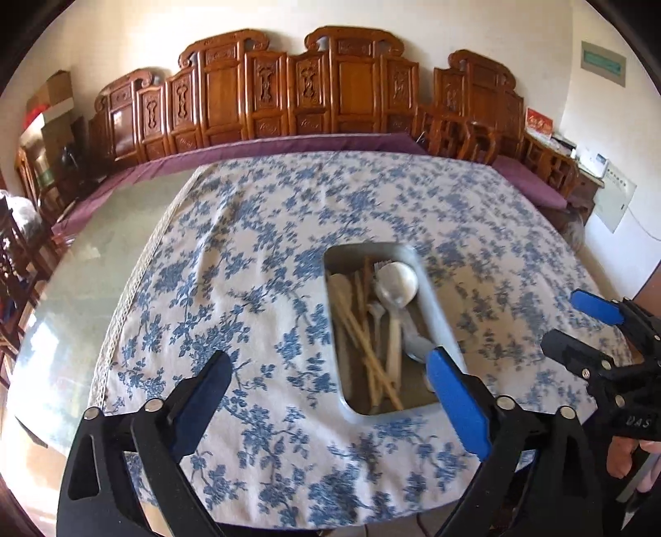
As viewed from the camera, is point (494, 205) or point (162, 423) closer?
point (162, 423)

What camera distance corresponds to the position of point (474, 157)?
2.876 ft

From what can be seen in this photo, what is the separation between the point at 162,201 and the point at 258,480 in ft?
2.07

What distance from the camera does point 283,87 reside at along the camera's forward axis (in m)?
1.02

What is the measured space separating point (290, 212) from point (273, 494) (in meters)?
0.44

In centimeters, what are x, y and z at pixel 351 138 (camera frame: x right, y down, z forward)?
(10.5, -70.3, 111.1)

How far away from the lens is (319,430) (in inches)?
8.75

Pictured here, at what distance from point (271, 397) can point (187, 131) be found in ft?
4.82

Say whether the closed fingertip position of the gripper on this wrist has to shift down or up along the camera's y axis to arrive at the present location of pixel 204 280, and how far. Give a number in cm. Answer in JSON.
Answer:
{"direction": "up", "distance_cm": 3.5}

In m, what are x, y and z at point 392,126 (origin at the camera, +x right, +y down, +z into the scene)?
(0.341, -0.843, 1.173)

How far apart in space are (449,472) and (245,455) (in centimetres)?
20.8

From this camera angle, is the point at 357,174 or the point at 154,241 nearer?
the point at 154,241

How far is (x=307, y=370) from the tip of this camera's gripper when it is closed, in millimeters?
151

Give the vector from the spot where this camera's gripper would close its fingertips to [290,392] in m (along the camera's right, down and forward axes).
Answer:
(-0.042, 0.082, 0.116)

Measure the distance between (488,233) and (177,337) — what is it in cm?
57.5

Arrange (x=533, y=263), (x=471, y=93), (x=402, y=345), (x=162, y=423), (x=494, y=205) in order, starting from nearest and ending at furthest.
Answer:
(x=162, y=423) < (x=402, y=345) < (x=533, y=263) < (x=494, y=205) < (x=471, y=93)

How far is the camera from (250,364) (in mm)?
270

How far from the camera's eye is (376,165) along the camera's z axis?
62.6 centimetres

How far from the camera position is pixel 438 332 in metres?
0.26

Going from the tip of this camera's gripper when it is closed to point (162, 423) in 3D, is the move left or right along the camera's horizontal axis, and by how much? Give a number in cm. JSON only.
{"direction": "left", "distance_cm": 5.5}

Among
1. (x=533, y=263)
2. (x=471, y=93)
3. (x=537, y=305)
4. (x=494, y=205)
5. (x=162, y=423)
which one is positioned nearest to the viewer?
(x=162, y=423)

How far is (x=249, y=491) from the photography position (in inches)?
6.83

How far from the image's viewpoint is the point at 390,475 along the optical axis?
0.618ft

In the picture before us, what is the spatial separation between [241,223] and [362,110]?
3.595 ft

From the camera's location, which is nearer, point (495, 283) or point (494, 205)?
point (495, 283)

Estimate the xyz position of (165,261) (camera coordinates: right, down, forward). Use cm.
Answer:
(-29.1, -3.5, 38.1)

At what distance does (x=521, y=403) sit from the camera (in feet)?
0.73
